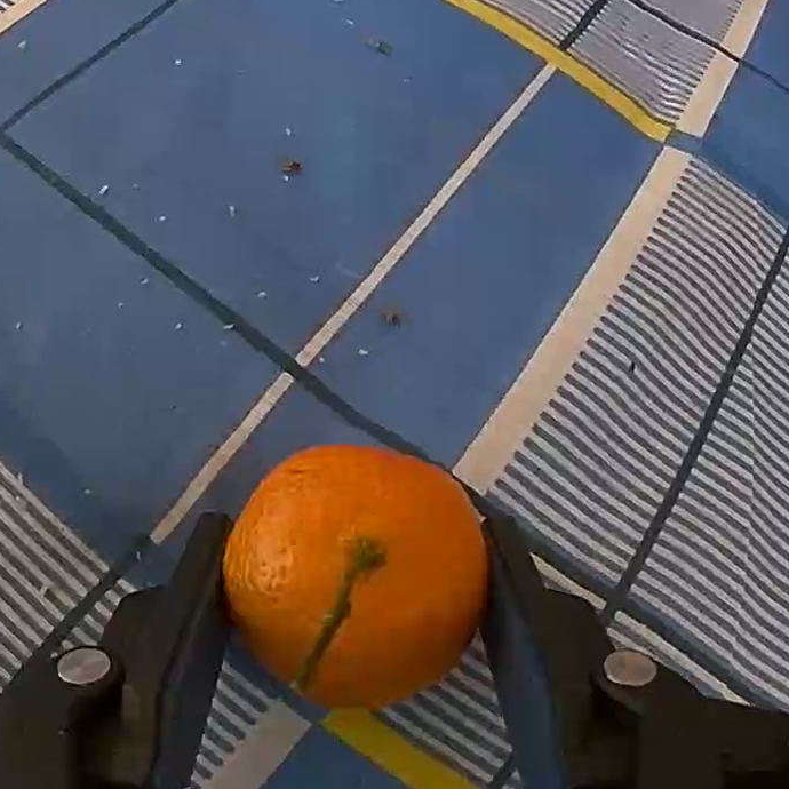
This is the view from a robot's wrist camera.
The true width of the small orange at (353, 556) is 3.9 cm.
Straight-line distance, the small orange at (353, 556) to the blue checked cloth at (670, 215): 11.5 cm.
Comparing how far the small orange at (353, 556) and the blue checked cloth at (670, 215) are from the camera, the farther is the blue checked cloth.
